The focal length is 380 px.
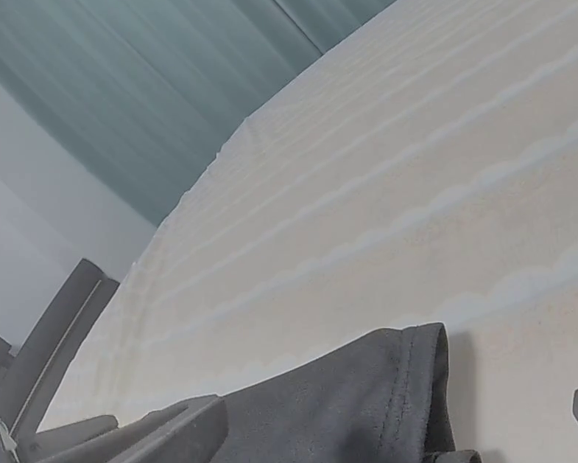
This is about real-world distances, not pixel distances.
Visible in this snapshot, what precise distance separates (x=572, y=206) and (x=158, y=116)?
204.9 cm

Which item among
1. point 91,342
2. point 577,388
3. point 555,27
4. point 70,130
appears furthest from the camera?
point 70,130

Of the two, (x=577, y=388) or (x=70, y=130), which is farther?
(x=70, y=130)

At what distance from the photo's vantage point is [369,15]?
1.318m

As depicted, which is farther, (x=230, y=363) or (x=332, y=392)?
(x=230, y=363)

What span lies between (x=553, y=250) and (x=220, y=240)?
425mm

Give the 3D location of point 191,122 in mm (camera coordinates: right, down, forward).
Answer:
(-505, -534, 1909)

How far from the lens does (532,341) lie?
11.0 centimetres

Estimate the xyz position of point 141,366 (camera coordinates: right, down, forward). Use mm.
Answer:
(-169, 149, 421)

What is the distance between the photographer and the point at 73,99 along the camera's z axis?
2018 mm

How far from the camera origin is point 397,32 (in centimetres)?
61.6

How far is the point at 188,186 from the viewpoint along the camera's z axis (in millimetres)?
2200

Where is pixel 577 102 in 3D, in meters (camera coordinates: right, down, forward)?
(0.152, -0.070, 0.159)

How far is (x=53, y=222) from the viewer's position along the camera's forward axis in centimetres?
212.3

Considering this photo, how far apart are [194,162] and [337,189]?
6.143 ft

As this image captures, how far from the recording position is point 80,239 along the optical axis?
2.204 meters

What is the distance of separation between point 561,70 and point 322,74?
762 millimetres

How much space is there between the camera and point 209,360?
30.2 centimetres

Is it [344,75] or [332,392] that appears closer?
[332,392]

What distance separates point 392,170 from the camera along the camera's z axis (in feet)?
0.891

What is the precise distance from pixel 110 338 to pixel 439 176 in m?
0.594

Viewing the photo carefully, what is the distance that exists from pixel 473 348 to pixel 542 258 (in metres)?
0.045

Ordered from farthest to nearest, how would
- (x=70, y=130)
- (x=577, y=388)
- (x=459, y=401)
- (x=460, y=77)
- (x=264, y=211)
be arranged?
1. (x=70, y=130)
2. (x=264, y=211)
3. (x=460, y=77)
4. (x=459, y=401)
5. (x=577, y=388)
